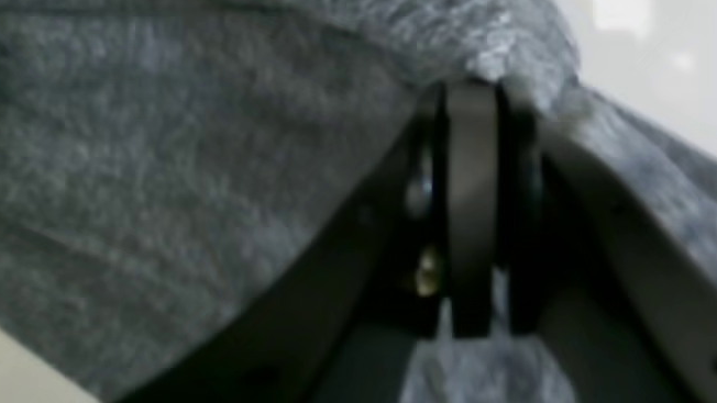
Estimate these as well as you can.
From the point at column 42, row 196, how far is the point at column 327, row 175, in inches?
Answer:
~4.1 inches.
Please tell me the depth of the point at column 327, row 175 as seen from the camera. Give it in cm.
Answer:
~20.3 centimetres.
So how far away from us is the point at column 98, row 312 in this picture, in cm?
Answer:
~24.1 centimetres.
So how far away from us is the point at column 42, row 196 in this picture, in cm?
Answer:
~24.0 centimetres.
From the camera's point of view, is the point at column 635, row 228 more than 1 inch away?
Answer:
Yes.
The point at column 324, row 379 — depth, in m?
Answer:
~0.063 metres.
